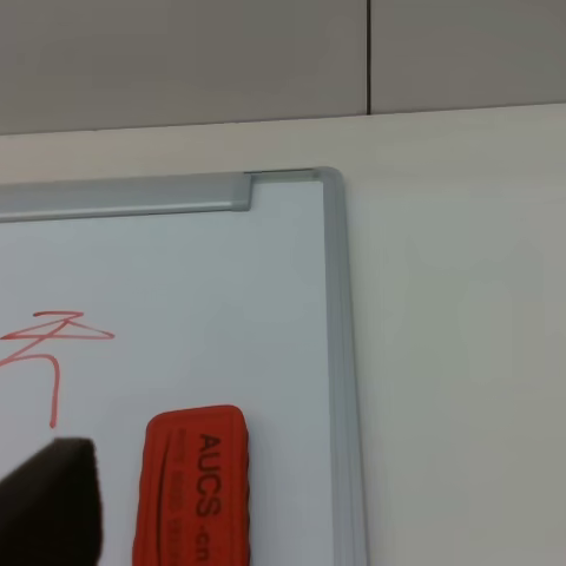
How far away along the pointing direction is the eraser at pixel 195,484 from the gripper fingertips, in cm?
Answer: 22.0 centimetres
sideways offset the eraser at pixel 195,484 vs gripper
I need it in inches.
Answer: Left by 2.5 inches
